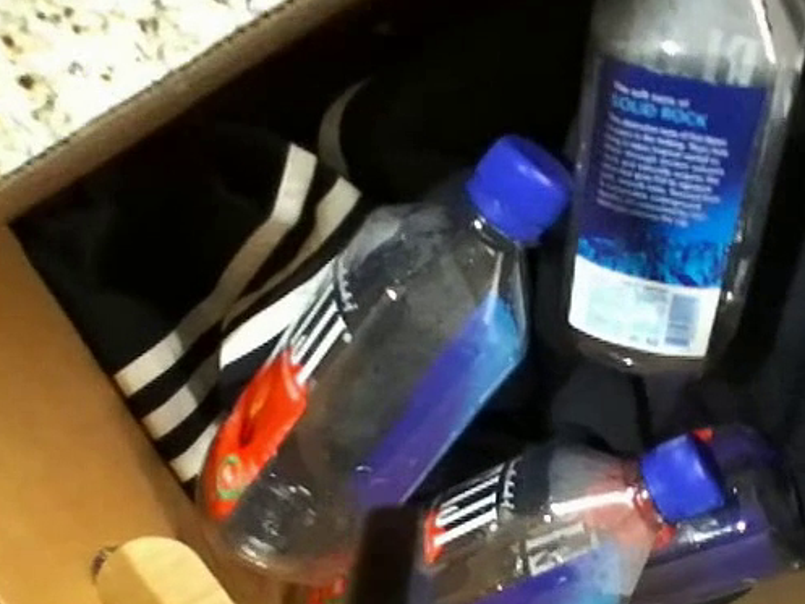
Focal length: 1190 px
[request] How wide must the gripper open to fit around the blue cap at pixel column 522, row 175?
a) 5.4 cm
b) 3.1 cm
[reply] b)
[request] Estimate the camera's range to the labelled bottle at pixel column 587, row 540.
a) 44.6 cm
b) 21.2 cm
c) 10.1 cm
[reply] a)
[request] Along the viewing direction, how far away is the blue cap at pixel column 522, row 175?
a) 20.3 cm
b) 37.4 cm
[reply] b)
